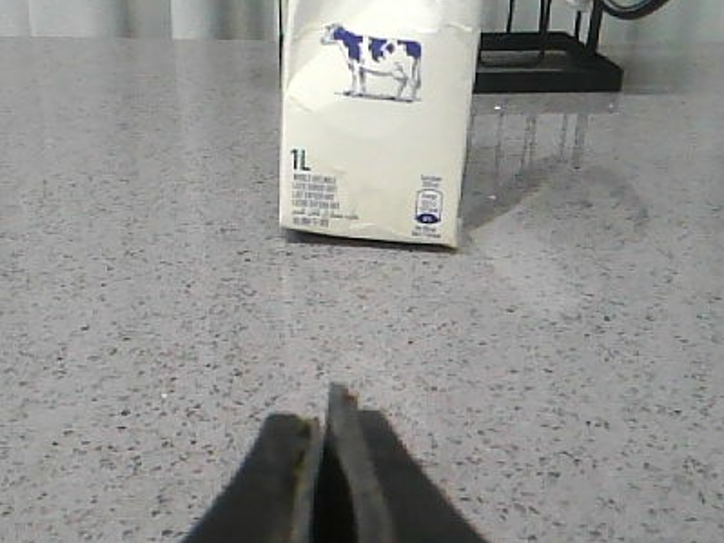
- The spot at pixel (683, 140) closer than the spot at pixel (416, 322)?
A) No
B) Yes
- A
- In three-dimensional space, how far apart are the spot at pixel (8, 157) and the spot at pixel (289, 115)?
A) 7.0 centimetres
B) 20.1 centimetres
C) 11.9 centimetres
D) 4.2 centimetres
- B
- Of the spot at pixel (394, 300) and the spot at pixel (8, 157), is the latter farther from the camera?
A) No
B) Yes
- B
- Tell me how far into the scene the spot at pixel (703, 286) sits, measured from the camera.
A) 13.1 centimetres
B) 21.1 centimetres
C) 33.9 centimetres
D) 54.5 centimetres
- C
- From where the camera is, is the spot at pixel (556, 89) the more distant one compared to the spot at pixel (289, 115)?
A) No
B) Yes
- B
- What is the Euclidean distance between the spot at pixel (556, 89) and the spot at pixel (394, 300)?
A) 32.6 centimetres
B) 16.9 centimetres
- A
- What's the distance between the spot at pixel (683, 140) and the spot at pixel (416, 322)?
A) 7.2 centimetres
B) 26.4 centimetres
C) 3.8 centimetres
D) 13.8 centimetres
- B
